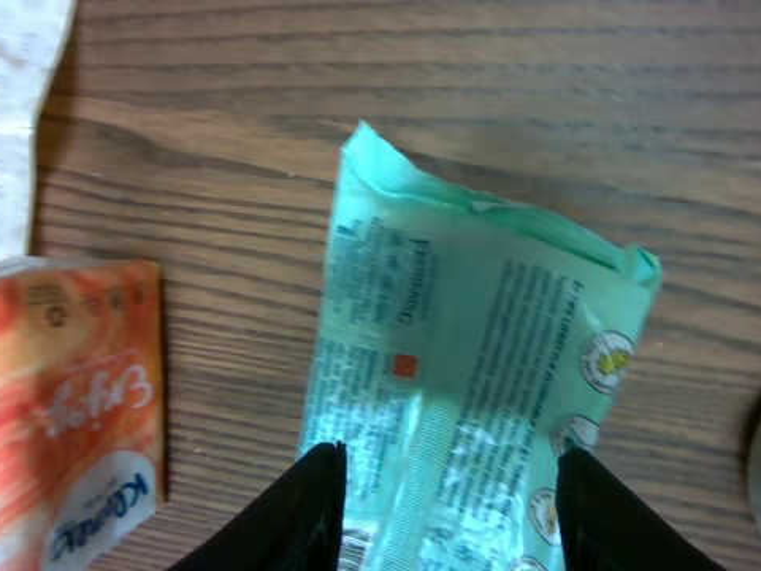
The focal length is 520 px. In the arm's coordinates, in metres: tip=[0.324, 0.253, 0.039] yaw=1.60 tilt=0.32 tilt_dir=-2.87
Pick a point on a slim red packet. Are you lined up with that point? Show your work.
Slim red packet: at (59, 481)
Spot straight below the gripper: (469, 392)
Offset right in the picture ≈ -0.090 m
Offset up in the picture ≈ -0.013 m
Picture right, in the arm's axes = (cos(yaw), sin(yaw)) = (cos(1.60), sin(1.60)) = (-0.029, 1.000)
Picture up, in the arm's axes = (-sin(yaw), cos(yaw)) = (-1.000, -0.029)
Move = offset right × picture right + offset up × picture up = -0.090 × (-0.029, 1.000) + (-0.013) × (-1.000, -0.029) = (0.016, -0.090) m
New position = tip + move = (0.324, 0.253) + (0.016, -0.090) = (0.340, 0.163) m
Length of the move = √(0.016² + (-0.090)²) = 0.091 m
Lined up (within 0.02 m)? 0.091 ≥ 0.02, so no
